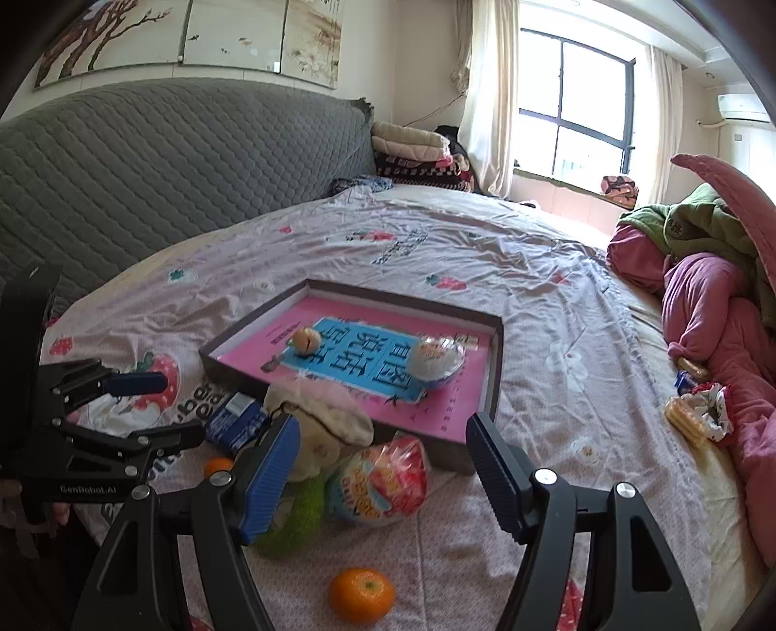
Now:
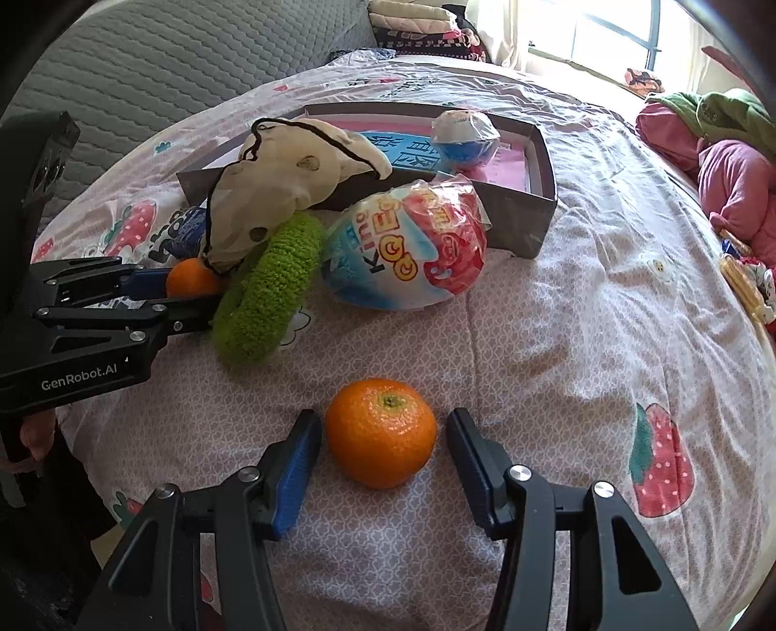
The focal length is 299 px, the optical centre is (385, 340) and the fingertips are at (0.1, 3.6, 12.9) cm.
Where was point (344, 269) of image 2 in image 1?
[336, 512]
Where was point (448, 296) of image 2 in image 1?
[401, 518]
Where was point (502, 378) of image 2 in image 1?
[438, 559]
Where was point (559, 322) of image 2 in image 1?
[480, 526]
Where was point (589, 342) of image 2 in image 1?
[498, 540]
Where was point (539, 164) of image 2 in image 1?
[494, 375]
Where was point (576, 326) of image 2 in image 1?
[490, 530]
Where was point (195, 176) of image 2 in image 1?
[214, 364]
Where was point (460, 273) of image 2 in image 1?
[407, 508]
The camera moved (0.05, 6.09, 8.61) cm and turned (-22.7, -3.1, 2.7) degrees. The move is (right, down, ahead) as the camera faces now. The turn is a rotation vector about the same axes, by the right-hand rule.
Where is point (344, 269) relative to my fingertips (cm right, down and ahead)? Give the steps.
Same point in image 1: (336, 512)
Lens distortion: too large to triangulate
Estimated depth: about 11.0 cm
Right of the camera = (x - centre x) * depth / focal length = (344 - 385) * 11.0 / 299 = -1.5 cm
Down from the camera = (y - centre y) * depth / focal length = (269 - 340) * 11.0 / 299 = -2.6 cm
Offset = (right, down, depth) - fingertips = (-1.5, -2.6, 11.0) - (0.1, 3.6, 12.9) = (-1.6, -6.2, -1.9) cm
If I closed now, would that point be between the fingertips? no
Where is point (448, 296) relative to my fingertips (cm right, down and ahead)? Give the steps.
Same point in image 1: (401, 518)
Lens distortion: too large to triangulate
Estimated depth: about 12.1 cm
Right of the camera = (x - centre x) * depth / focal length = (448 - 385) * 12.1 / 299 = 2.5 cm
Down from the camera = (y - centre y) * depth / focal length = (296 - 340) * 12.1 / 299 = -1.8 cm
Offset = (right, down, depth) - fingertips = (2.5, -1.8, 12.1) - (0.1, 3.6, 12.9) = (2.4, -5.4, -0.8) cm
If I closed now, would that point be between the fingertips? no
